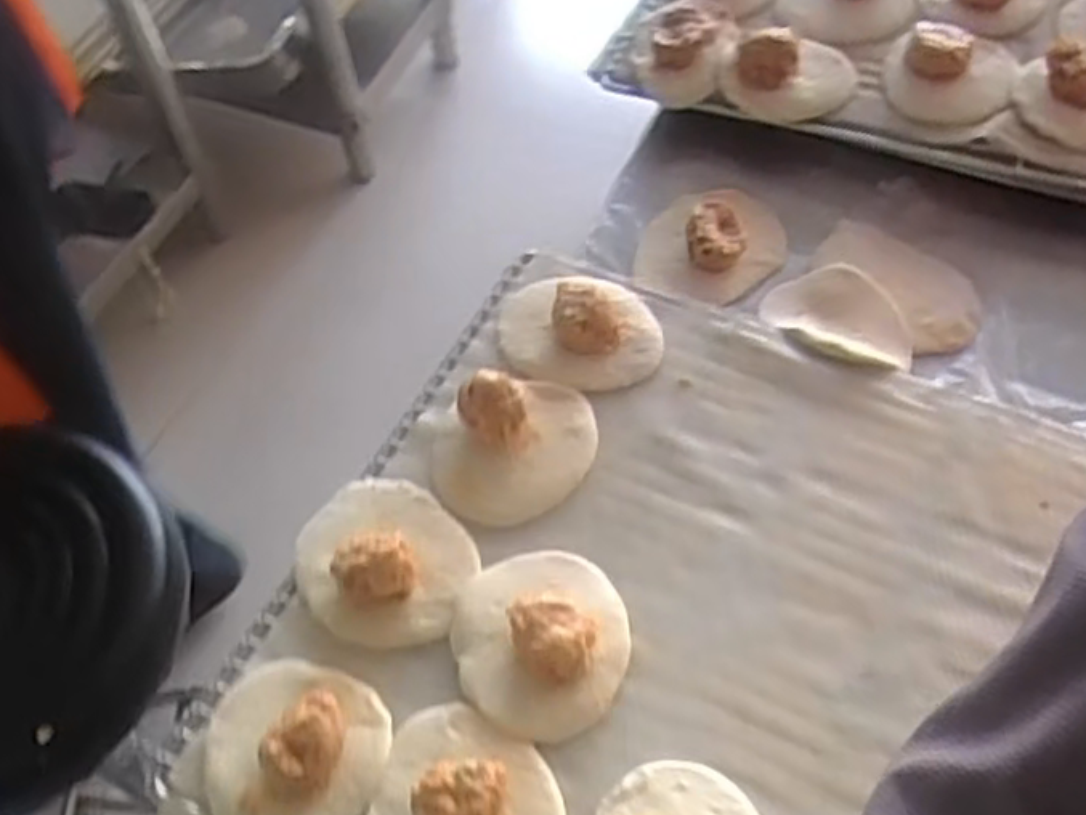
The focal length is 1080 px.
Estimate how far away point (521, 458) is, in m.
0.60
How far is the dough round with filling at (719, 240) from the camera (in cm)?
71.3
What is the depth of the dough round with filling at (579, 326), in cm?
66.5
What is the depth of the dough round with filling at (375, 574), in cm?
57.7
